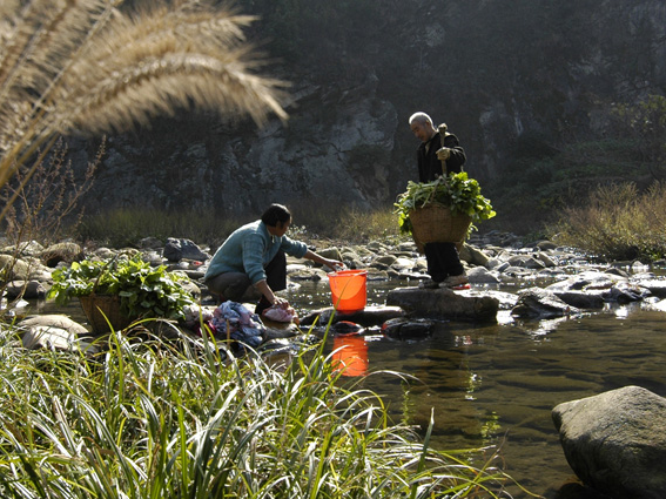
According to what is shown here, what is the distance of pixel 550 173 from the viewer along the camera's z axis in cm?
2797

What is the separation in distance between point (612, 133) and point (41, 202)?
2941 centimetres

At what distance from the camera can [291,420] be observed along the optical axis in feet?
8.13

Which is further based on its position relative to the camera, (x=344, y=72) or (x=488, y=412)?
(x=344, y=72)

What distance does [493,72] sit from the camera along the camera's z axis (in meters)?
33.4

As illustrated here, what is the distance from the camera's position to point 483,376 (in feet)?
16.7

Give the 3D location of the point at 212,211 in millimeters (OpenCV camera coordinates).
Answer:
(-3973, -1234, 23253)

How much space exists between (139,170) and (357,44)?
1173 centimetres

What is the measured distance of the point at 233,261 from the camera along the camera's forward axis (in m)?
7.69

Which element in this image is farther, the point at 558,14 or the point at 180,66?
the point at 558,14

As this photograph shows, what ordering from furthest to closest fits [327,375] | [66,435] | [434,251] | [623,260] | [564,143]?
[564,143] > [623,260] > [434,251] > [327,375] > [66,435]

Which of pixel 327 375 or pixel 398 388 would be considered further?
pixel 398 388

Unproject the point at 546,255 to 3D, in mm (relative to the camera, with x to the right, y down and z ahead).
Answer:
(4903, 135, 16266)

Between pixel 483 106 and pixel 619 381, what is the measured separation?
29570 mm

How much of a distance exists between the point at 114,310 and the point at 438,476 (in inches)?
174

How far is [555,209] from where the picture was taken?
945 inches

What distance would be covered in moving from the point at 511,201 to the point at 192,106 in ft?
44.5

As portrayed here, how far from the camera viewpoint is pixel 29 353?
10.5 ft

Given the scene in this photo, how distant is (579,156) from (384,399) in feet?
78.9

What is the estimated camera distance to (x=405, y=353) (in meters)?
5.99

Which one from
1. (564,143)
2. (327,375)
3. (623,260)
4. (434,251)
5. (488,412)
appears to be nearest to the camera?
(327,375)

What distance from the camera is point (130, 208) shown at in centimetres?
2402

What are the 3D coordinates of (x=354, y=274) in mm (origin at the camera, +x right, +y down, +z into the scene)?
(207, 242, 6938)
